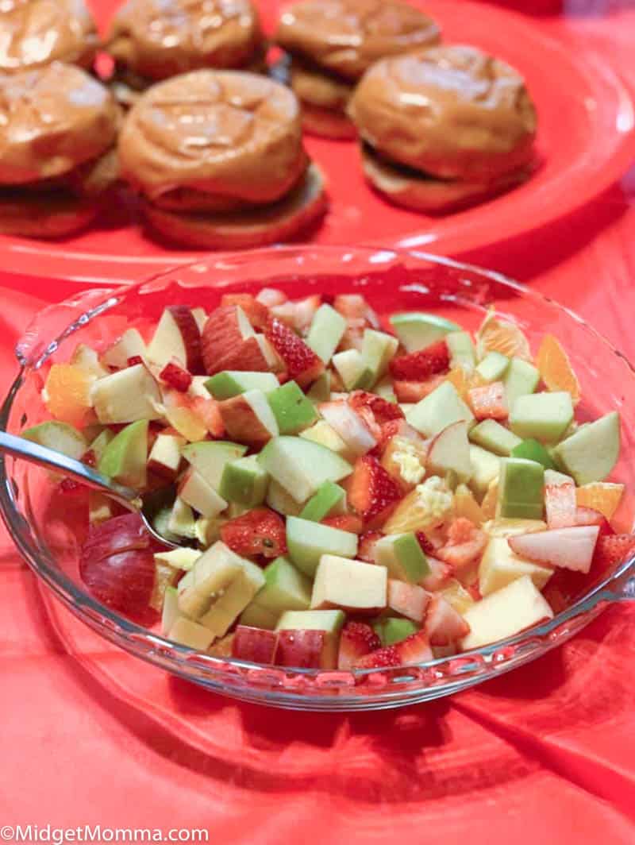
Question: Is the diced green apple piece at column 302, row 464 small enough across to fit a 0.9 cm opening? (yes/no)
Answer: no

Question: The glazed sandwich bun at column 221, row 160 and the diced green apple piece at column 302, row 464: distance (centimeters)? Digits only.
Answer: 26.5

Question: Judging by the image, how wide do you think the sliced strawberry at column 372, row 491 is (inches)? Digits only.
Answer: 0.7

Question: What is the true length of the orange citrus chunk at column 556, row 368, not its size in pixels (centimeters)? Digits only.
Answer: 2.9

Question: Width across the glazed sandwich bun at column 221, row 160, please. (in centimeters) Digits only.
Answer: 9.7

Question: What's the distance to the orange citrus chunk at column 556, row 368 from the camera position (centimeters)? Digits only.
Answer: 57.3

